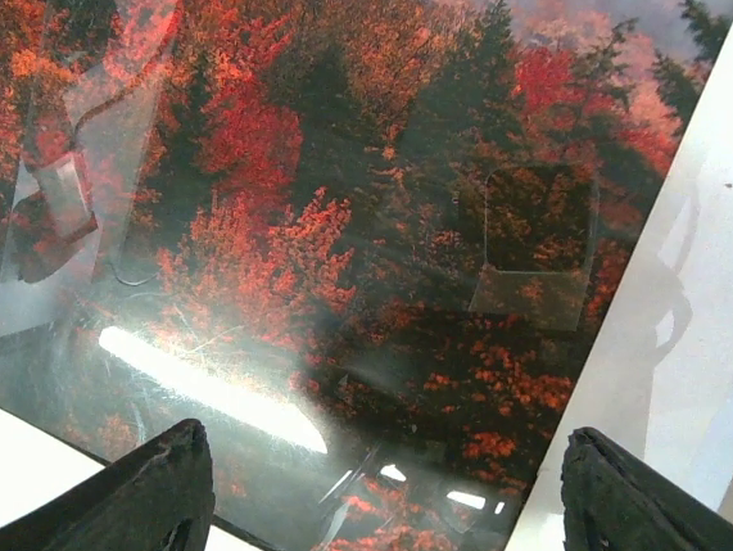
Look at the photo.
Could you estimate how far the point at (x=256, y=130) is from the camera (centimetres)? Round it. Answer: 11 cm
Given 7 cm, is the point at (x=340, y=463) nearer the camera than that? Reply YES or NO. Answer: NO
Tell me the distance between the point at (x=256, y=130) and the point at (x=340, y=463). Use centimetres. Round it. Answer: 8 cm
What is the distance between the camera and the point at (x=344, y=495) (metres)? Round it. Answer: 0.12 m
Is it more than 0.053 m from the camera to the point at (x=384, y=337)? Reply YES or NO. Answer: YES
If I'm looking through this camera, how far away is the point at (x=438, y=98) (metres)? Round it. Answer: 0.10 m
